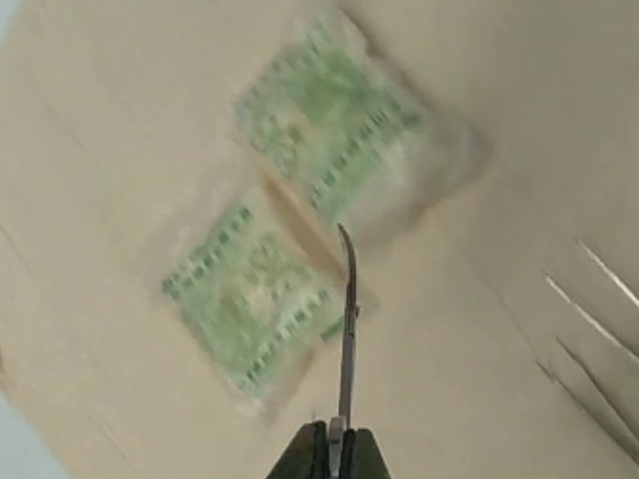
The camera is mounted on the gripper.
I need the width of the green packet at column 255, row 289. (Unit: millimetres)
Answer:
Somewhere near 78 mm.
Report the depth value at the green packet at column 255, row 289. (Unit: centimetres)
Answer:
37.2 cm or so.
